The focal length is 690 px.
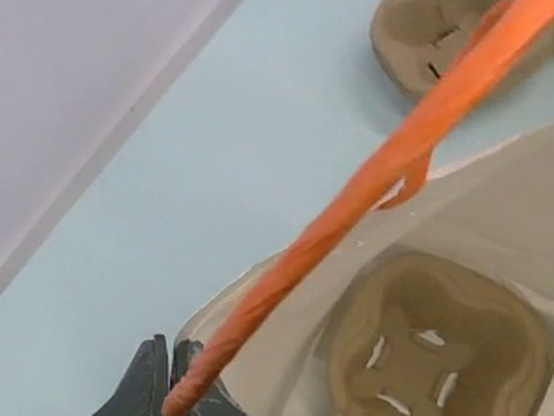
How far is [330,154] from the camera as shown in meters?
0.55

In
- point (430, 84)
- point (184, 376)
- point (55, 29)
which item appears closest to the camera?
point (184, 376)

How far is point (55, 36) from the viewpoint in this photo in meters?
0.54

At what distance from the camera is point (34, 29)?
20.48 inches

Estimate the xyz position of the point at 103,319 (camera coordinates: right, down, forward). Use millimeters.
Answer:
(-139, 89, 537)

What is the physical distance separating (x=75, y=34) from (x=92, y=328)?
0.24 meters

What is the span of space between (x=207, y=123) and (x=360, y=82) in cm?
12.8

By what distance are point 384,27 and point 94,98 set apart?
25.1 centimetres

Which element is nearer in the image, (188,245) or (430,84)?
(430,84)

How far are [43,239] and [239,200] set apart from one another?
0.601 feet

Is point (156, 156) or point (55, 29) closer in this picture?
point (55, 29)

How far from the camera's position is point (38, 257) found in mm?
583

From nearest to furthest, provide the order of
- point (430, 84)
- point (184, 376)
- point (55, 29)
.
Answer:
point (184, 376) → point (430, 84) → point (55, 29)

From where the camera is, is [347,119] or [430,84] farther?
[347,119]

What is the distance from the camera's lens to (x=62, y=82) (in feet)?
1.85

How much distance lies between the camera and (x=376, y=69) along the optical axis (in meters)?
0.57

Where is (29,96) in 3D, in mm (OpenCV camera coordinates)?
(-199, -90, 545)

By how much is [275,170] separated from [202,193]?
0.201ft

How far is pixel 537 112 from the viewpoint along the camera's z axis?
514 mm

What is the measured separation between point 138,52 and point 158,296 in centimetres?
22.4

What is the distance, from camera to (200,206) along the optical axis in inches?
21.94

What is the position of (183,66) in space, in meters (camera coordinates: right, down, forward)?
(-0.086, -0.126, 0.630)

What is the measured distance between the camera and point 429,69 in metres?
0.52
